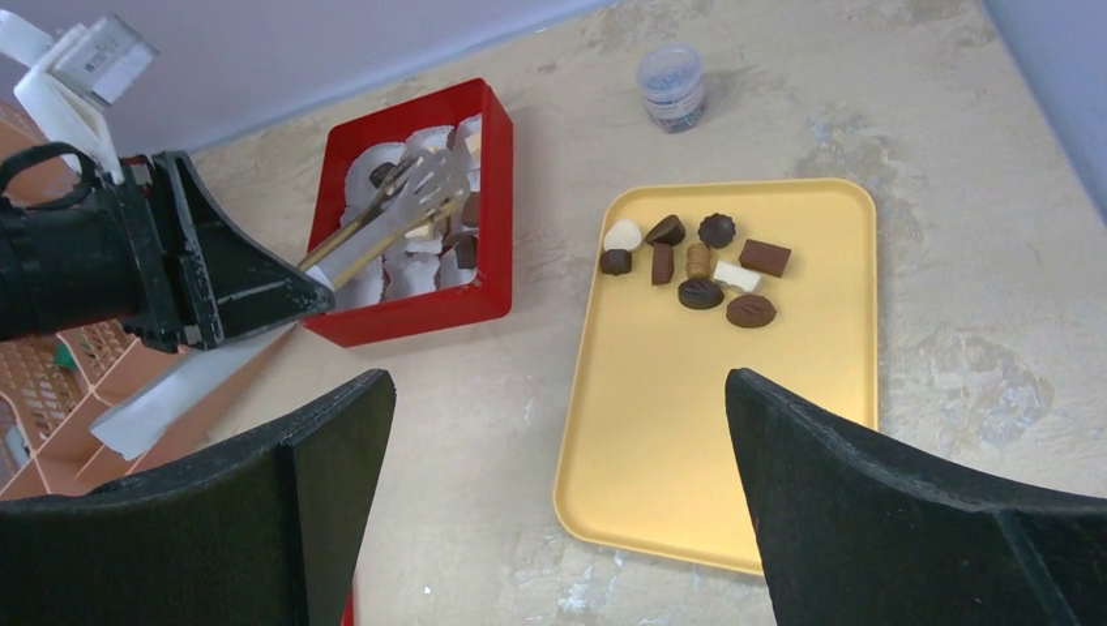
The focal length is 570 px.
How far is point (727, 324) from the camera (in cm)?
44.9
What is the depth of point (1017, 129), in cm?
43.1
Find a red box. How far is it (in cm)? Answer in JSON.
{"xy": [470, 303], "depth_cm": 49.8}
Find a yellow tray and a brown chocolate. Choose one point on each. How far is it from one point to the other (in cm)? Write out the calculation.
Yellow tray: at (648, 489), depth ~ 42.0 cm
Brown chocolate: at (763, 257), depth ~ 44.3 cm
Gap in the image plane ~ 19.8 cm
Depth gap = 44.3 - 42.0 = 2.3 cm
Distance = sqrt(gap in the image plane**2 + depth gap**2) = sqrt(19.8**2 + 2.3**2) = 19.9 cm
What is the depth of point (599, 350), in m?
0.48
